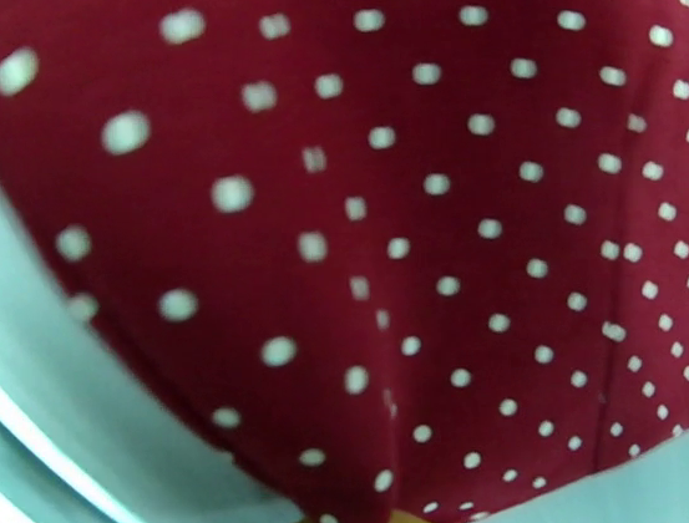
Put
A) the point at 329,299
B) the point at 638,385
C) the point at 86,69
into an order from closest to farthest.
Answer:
the point at 86,69 < the point at 329,299 < the point at 638,385

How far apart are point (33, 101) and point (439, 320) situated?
82mm

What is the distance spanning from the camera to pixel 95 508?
3.51 inches

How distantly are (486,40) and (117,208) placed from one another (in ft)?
0.217

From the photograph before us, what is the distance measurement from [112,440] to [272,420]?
1.21 inches

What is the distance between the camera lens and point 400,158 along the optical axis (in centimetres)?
8.7

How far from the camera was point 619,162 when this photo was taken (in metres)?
0.094

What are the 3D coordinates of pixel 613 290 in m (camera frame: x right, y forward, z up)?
(0.059, 0.105, -0.006)

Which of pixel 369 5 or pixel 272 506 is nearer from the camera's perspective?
pixel 369 5

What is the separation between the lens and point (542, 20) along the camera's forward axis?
0.268 ft

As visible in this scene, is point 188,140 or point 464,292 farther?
point 464,292

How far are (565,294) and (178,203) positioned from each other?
0.077 meters

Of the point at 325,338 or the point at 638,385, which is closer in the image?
the point at 325,338

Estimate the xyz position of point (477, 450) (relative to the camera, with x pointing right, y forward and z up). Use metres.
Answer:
(0.030, 0.112, -0.043)

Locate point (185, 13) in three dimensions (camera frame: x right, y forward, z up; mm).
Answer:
(-24, 68, 36)

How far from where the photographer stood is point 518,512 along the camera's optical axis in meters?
0.128

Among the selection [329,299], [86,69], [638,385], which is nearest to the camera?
[86,69]

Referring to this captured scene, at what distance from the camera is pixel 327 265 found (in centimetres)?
8.5

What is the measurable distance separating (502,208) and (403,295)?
2.5 cm

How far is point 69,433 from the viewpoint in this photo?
0.271 ft

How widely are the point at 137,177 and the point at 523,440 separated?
0.101 m

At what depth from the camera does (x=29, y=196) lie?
2.72 inches

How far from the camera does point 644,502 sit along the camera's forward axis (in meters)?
0.157
